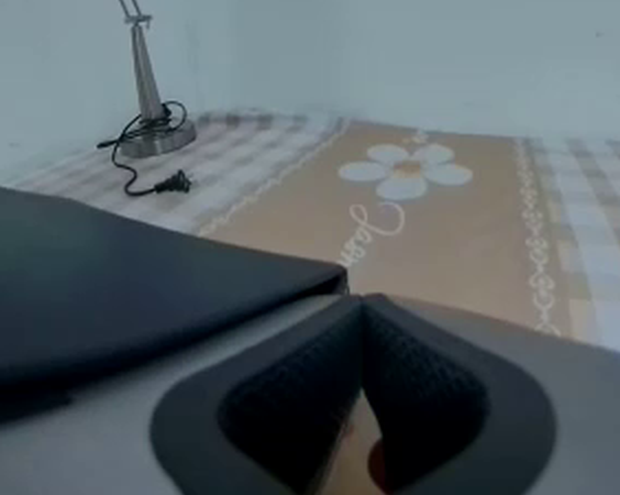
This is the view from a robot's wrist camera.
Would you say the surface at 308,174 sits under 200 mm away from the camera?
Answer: no
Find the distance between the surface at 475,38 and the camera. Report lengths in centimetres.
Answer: Maybe 41.0 cm.
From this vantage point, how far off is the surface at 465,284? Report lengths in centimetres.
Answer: Estimated at 24.4 cm.
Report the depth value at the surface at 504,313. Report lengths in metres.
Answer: Its depth is about 0.215 m.
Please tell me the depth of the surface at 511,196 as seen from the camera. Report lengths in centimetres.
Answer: Depth: 32.8 cm.
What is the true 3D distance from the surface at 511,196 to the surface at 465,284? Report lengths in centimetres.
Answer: Somewhere around 15.7 cm.
